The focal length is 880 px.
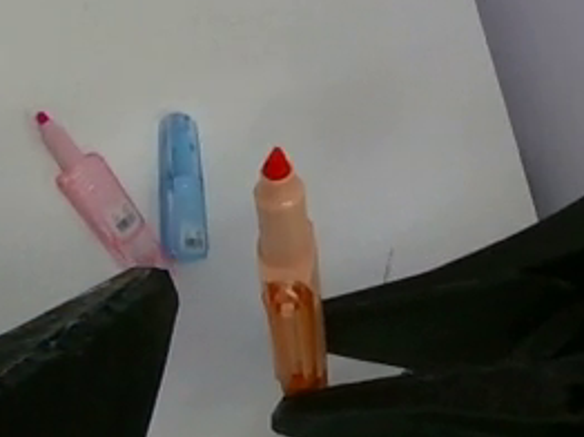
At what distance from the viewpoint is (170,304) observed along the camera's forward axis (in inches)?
6.22

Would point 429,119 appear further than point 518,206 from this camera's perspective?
No

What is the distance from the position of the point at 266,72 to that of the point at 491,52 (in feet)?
1.045

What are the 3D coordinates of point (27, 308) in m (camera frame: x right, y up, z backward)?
(-0.126, -0.043, -0.448)

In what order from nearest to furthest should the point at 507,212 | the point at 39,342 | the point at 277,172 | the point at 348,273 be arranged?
the point at 39,342 → the point at 277,172 → the point at 348,273 → the point at 507,212

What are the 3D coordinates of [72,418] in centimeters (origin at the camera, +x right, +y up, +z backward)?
(-2.7, -2.5, -11.7)

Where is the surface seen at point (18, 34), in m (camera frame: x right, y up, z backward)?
(-0.135, 0.092, -0.460)

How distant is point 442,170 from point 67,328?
0.606 m

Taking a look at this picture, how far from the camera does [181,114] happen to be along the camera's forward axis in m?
0.517

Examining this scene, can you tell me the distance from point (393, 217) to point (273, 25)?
16.8 centimetres

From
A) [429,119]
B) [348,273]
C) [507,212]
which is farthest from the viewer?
[507,212]

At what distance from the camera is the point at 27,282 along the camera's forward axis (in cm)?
45.0

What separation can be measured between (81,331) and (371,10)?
0.572 m

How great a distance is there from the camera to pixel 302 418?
22.8 cm

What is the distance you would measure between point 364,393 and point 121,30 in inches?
13.19

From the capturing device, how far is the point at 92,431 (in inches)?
4.82

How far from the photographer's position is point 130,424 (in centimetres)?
13.7

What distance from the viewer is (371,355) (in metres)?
0.257

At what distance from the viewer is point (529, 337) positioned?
24.6 centimetres

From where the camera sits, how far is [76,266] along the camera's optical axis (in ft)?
1.540

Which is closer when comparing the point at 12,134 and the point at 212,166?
the point at 12,134

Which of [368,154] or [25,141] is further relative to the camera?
[368,154]
